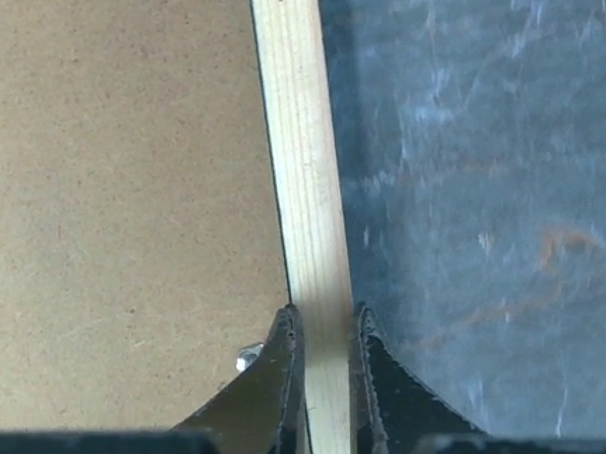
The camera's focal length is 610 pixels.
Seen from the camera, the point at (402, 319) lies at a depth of 0.167 metres.
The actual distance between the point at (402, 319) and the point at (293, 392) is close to 0.080 metres.
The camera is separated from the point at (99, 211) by 0.163 metres.
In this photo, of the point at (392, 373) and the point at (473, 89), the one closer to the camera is the point at (392, 373).
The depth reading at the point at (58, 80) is 0.159 metres.
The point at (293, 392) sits 0.093 metres from the camera.
